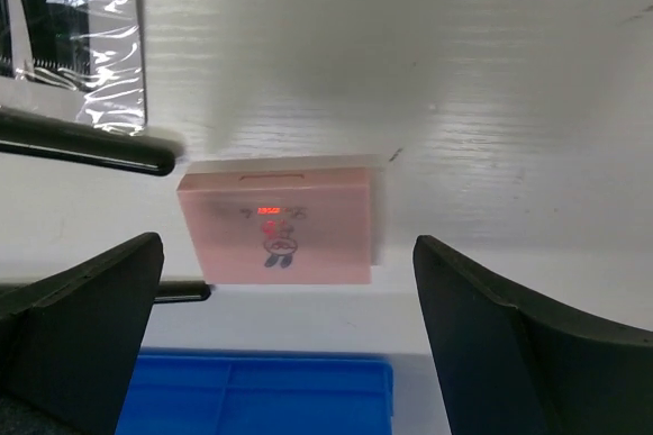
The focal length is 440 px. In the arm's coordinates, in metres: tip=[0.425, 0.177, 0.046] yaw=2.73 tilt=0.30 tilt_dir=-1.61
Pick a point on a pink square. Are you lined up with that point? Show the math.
Pink square: at (278, 226)
Spot straight below the gripper: (295, 204)
Gap right in the image ≈ -0.007 m
Gap up in the image ≈ -0.012 m
Image right, in the arm's axes = (cos(yaw), sin(yaw)) = (cos(2.73), sin(2.73)) = (-0.916, 0.400)
Image up, in the arm's axes = (-sin(yaw), cos(yaw)) = (-0.400, -0.916)
Move = gap right * image right + gap up * image up = -0.007 * (-0.916, 0.400) + (-0.012) * (-0.400, -0.916) = (0.011, 0.008) m
Target = tip + move = (0.425, 0.177) + (0.011, 0.008) = (0.436, 0.185) m
Distance to move = sqrt(0.011^2 + 0.008^2) = 0.014 m
Lined up (within 0.02 m)? 0.014 < 0.02, so yes
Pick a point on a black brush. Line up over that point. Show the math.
Black brush: at (59, 144)
Spot straight below the gripper: (295, 204)
Gap right in the image ≈ -0.087 m
Gap up in the image ≈ 0.022 m
Image right, in the arm's axes = (cos(yaw), sin(yaw)) = (cos(2.73), sin(2.73)) = (-0.916, 0.400)
Image up, in the arm's axes = (-sin(yaw), cos(yaw)) = (-0.400, -0.916)
Move = gap right * image right + gap up * image up = -0.087 * (-0.916, 0.400) + 0.022 * (-0.400, -0.916) = (0.071, -0.055) m
Target = tip + move = (0.425, 0.177) + (0.071, -0.055) = (0.496, 0.122) m
Distance to move = sqrt(0.071^2 + (-0.055)^2) = 0.090 m
Lined up before the move (within 0.02 m)? 0.090 >= 0.02, so no
